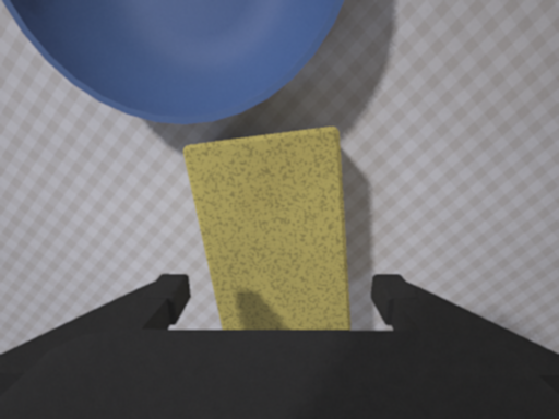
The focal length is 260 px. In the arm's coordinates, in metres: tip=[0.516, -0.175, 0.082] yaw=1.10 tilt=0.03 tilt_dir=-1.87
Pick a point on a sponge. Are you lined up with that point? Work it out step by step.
Sponge: pixel (274, 229)
Going straight down, the gripper lands at: (282, 251)
Offset right in the picture: about -0.004 m
Offset up in the picture: about 0.012 m
Picture right, in the arm's axes = (cos(yaw), sin(yaw)) = (cos(1.10), sin(1.10)) = (0.454, 0.891)
Picture up, in the arm's axes = (-sin(yaw), cos(yaw)) = (-0.891, 0.454)
Move = offset right * picture right + offset up * picture up = -0.004 * (0.454, 0.891) + 0.012 * (-0.891, 0.454) = (-0.013, 0.002) m
Goal = tip + move = (0.516, -0.175) + (-0.013, 0.002) = (0.503, -0.173) m
Length of the move = sqrt((-0.013)^2 + 0.002^2) = 0.013 m
Lined up (within 0.02 m)? 0.013 < 0.02, so yes
